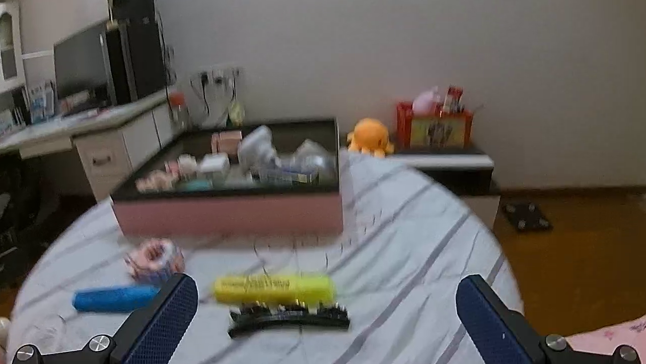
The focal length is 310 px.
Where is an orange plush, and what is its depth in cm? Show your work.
Pixel: (370, 137)
Opposite edges: (350, 132), (390, 141)
Apparent size = sqrt((390 - 350)^2 + (141 - 132)^2) = 41 px
Actual size: about 16.7 cm
Depth = focal length * actual size / apparent size = 310 * 16.7 / 41 = 126.3 cm
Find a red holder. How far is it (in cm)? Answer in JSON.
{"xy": [434, 123], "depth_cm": 125.7}
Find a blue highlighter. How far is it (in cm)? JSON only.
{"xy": [114, 298], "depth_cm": 22.2}
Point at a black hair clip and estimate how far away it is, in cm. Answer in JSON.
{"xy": [288, 317], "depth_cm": 21.8}
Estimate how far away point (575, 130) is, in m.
1.410
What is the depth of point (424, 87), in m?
1.387
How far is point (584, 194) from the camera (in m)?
1.590
